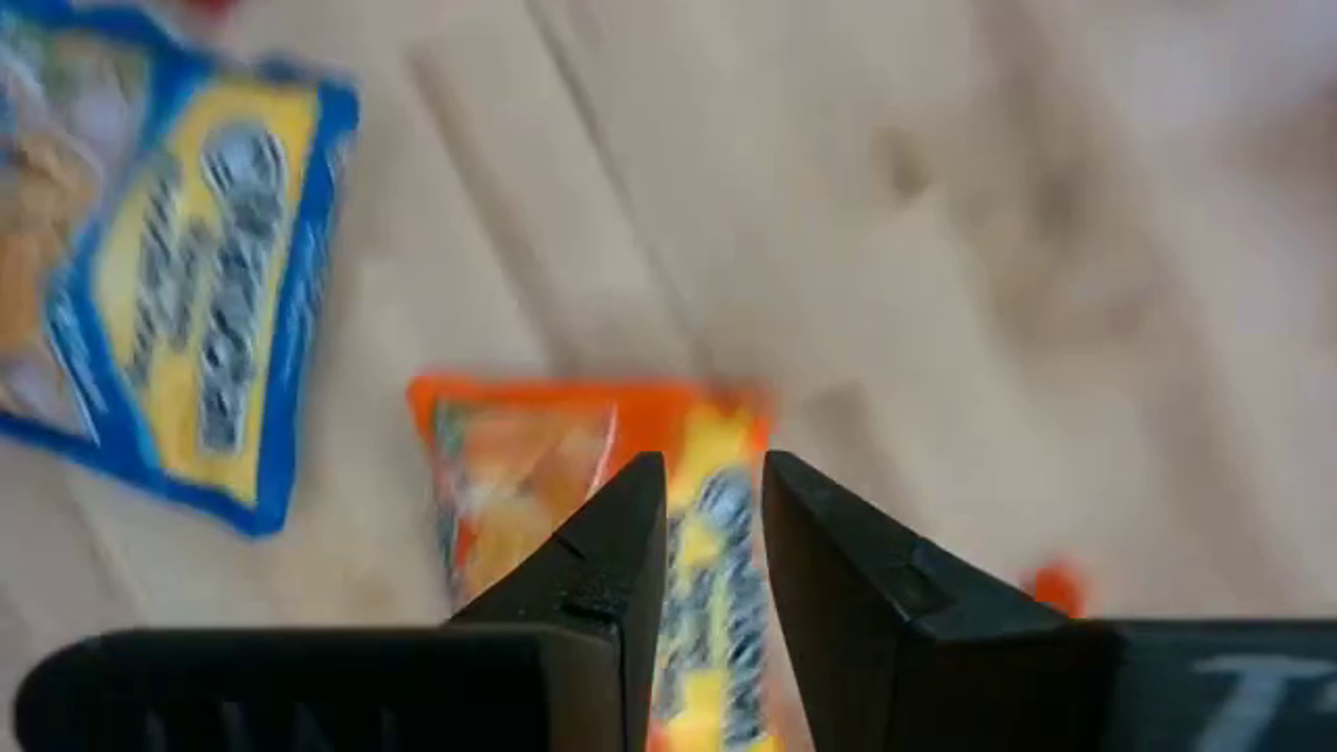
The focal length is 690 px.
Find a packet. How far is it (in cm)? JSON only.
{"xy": [174, 149], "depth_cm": 18.4}
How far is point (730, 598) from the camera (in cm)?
19.9
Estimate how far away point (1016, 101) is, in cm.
20.5
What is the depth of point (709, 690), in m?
0.20
